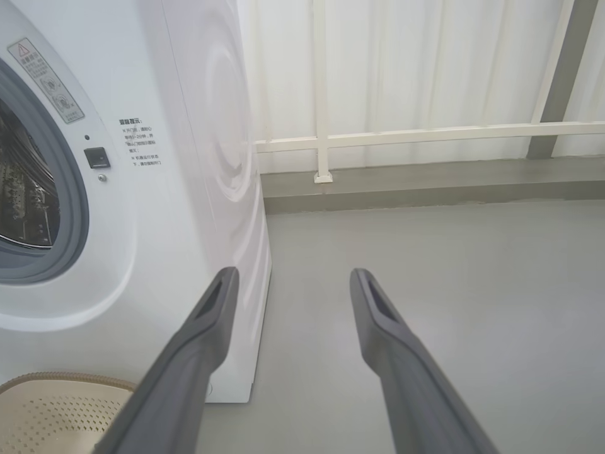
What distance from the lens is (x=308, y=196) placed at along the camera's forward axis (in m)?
1.202

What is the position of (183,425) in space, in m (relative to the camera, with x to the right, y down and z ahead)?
(-0.024, 0.039, 0.057)

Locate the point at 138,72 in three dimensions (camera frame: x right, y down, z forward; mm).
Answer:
(-146, -138, 277)

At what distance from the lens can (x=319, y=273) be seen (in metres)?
0.889

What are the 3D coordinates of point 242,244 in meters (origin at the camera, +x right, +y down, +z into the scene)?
(-0.109, 0.032, 0.548)

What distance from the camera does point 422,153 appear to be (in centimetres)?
138.9

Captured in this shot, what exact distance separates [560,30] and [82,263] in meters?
1.482

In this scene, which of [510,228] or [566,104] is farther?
[566,104]

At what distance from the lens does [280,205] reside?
1223mm

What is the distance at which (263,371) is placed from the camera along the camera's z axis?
0.612 metres

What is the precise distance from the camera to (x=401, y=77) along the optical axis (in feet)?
3.811

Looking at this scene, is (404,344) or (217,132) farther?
(217,132)

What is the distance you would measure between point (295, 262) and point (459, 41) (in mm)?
930

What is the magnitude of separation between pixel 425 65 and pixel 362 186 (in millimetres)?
462

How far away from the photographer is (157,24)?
0.283 m

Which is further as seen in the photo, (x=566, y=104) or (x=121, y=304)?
(x=566, y=104)

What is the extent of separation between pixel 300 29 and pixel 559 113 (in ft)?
3.250

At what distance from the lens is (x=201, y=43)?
391 mm

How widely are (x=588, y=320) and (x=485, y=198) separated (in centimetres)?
59.5

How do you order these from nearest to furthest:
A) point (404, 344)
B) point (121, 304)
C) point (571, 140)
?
1. point (404, 344)
2. point (121, 304)
3. point (571, 140)

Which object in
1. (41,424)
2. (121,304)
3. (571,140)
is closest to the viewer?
(121,304)

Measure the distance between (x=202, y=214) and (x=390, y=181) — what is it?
3.319 ft

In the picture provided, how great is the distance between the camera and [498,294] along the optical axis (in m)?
0.770
